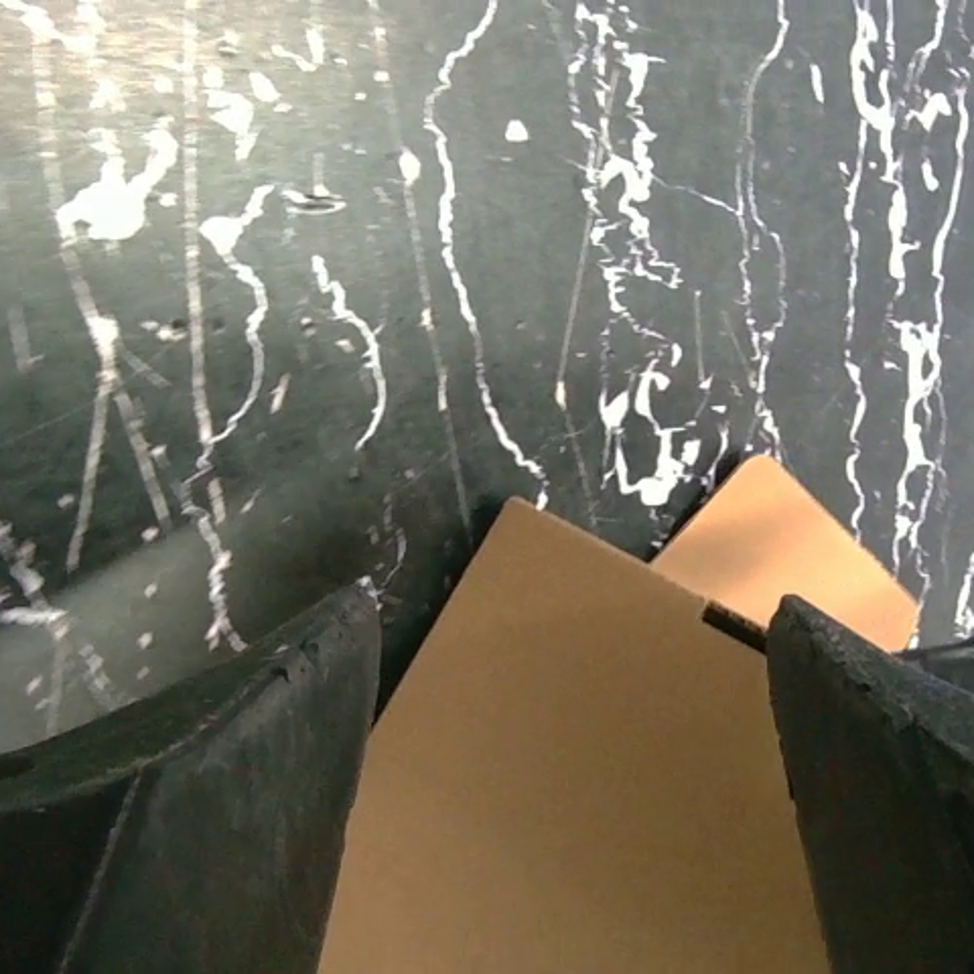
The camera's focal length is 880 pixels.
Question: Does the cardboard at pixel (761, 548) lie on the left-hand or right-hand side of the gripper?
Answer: right

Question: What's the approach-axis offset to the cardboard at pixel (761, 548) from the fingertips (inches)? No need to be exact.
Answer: 3

